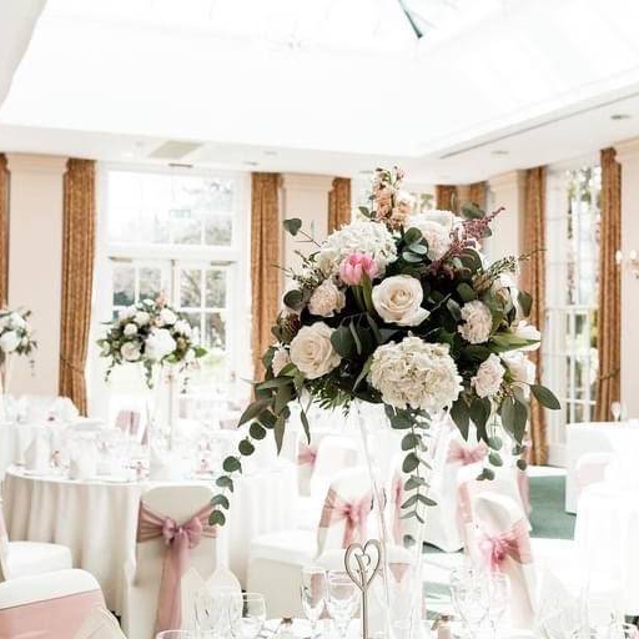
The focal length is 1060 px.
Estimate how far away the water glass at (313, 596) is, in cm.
272.9
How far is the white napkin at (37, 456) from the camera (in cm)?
634.4
